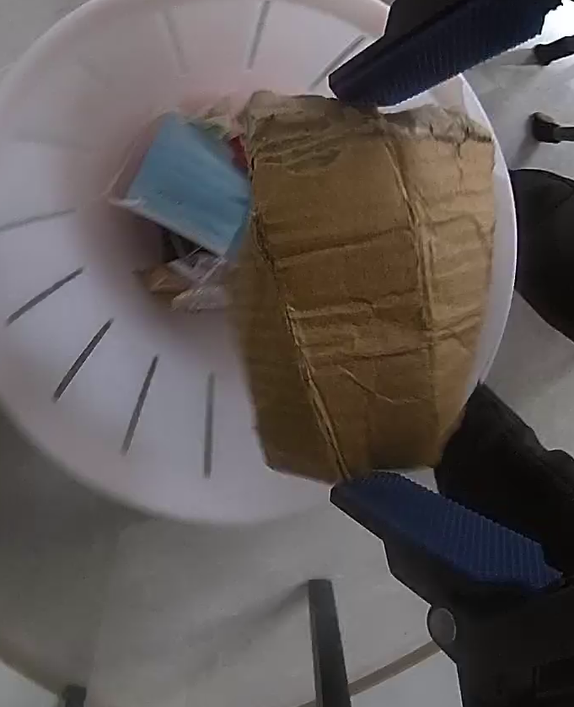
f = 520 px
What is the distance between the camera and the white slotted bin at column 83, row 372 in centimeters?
Estimated at 25.5 cm.
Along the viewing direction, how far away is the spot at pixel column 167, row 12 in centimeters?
About 18.5 cm from the camera.
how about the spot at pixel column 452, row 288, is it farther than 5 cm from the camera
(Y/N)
Y.
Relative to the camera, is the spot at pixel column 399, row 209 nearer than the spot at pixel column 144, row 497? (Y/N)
Y.
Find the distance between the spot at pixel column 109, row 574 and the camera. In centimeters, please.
I'd estimate 91.1 cm.
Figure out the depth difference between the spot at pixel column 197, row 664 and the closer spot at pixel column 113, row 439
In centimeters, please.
Something like 81.8 cm.
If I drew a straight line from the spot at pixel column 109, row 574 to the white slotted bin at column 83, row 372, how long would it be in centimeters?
approx 81.6 cm
